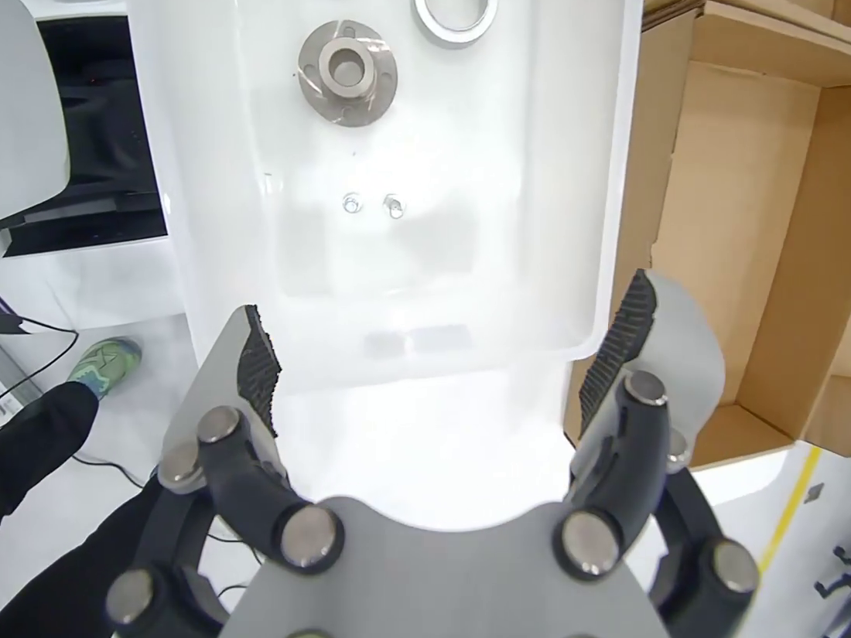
In reality, the round metal flange at (346,102) is 5.6 cm wide.
The small bolt at (394,204) appears at a camera distance of 24.8 cm.
In this image, the depth of the round metal flange at (346,102) is roughly 20.9 cm.
